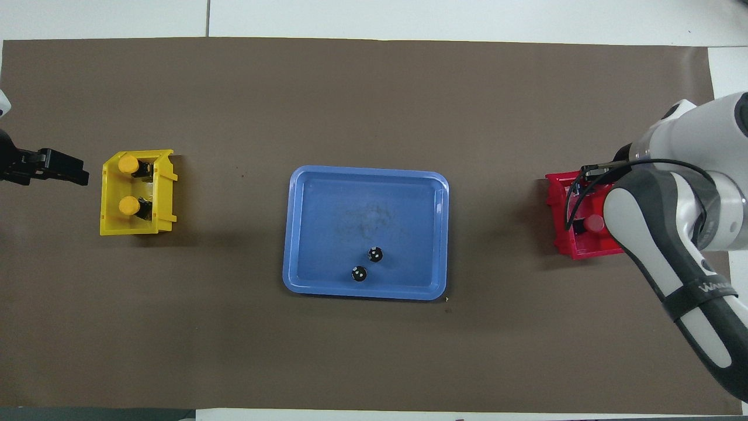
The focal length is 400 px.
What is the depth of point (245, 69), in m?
0.891
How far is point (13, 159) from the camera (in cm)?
49.5
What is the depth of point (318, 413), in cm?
81.2
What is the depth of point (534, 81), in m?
0.889
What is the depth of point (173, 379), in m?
0.812
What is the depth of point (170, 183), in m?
0.827
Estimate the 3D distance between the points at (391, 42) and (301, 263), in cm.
52.6
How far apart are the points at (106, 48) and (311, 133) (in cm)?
50.9
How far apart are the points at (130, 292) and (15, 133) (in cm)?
44.2
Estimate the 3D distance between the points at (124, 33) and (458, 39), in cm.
75.8
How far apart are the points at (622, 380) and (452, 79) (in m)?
0.722
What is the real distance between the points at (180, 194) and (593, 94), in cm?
92.5
